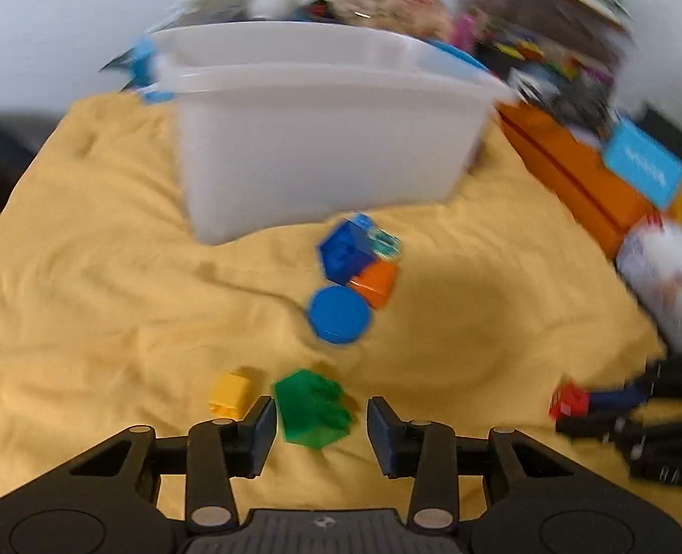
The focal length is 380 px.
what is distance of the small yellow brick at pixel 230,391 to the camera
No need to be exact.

~0.16 m

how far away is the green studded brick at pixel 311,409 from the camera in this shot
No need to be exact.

~0.16 m

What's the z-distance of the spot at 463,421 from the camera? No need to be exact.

~0.19 m

